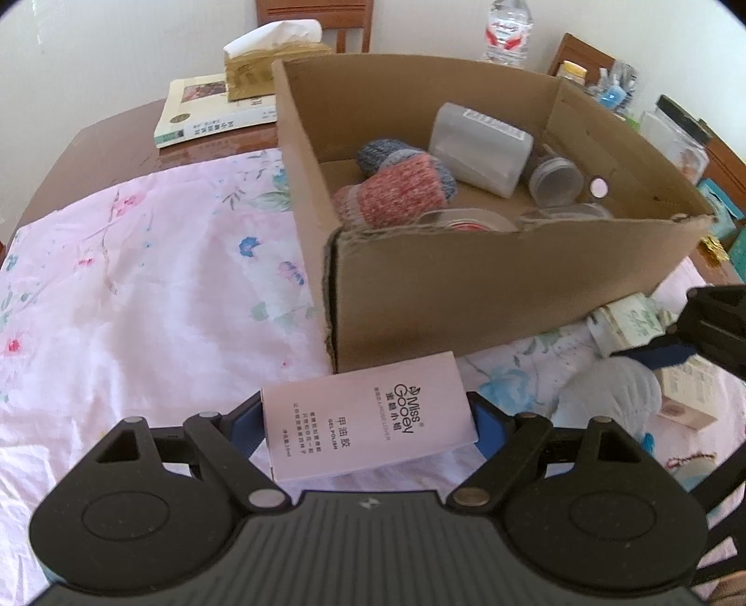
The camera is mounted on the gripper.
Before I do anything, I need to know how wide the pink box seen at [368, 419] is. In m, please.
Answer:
Close to 0.037 m.
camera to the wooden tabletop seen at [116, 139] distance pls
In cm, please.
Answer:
Roughly 34.5 cm from the viewpoint.
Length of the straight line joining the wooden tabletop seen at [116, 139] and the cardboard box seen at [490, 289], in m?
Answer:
The distance is about 0.510 m.
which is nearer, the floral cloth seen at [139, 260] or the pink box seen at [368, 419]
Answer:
Should be the pink box.
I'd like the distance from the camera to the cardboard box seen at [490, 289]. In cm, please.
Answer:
13.2 cm or so.
